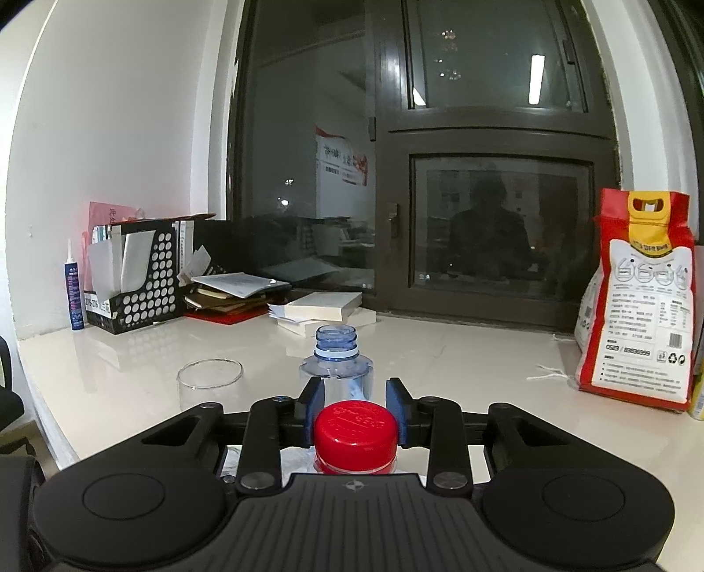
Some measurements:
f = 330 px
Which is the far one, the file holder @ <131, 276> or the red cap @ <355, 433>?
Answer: The file holder
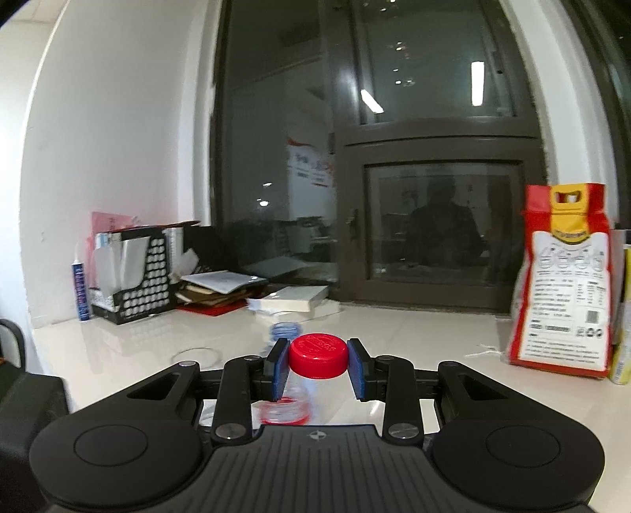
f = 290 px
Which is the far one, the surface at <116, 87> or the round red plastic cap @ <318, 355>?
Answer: The surface at <116, 87>
